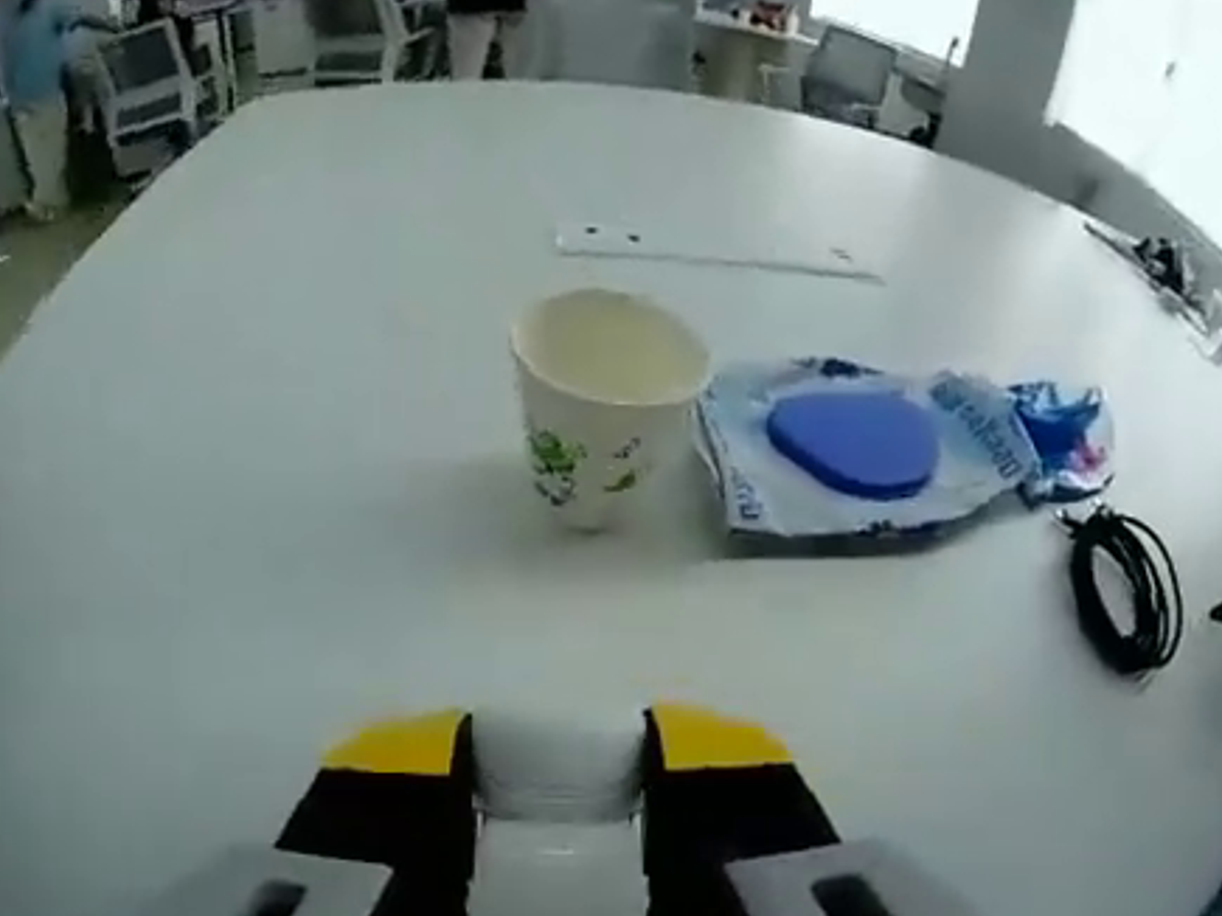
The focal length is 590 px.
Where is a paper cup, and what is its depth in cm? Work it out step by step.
Pixel: (611, 366)
Opposite edges: (602, 290), (630, 496)
Size in pixels = sqrt((630 - 602)**2 + (496 - 290)**2) = 208 px
True size ~ 8.4 cm
Distance = focal length * true size / size in pixels = 590 * 8.4 / 208 = 23.8 cm
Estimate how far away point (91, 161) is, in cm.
227.9
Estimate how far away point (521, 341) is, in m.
0.216
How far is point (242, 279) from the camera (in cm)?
37.8
